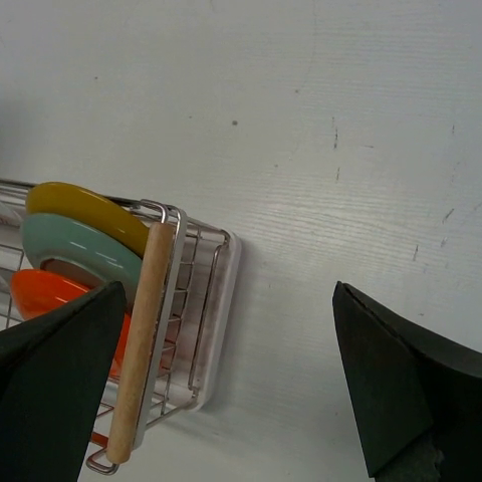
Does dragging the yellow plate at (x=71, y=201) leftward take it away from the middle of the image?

Yes

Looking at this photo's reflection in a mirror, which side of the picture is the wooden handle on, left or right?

Right

